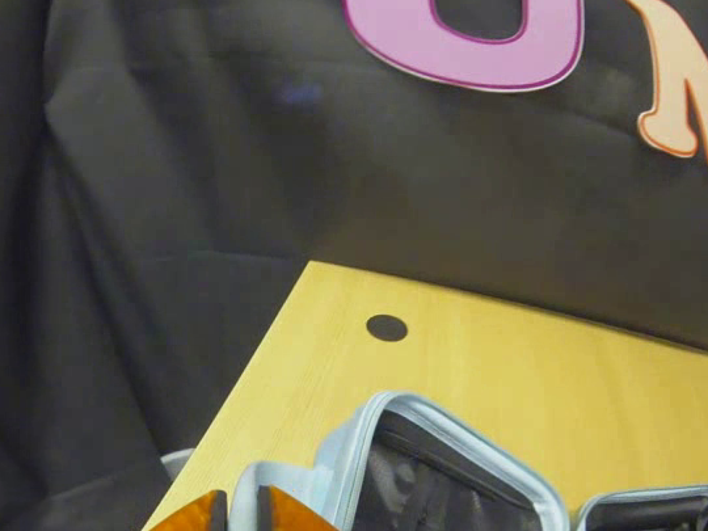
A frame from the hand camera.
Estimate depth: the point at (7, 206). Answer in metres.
0.409 m.
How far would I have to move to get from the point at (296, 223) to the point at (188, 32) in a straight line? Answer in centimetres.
Roughly 34.7 cm.
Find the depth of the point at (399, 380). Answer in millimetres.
The depth is 434 mm.
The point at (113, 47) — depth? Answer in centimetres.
I'd say 44.5 cm.
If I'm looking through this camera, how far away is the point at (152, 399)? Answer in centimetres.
Looks like 71.9 cm.
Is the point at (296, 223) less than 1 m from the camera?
Yes.
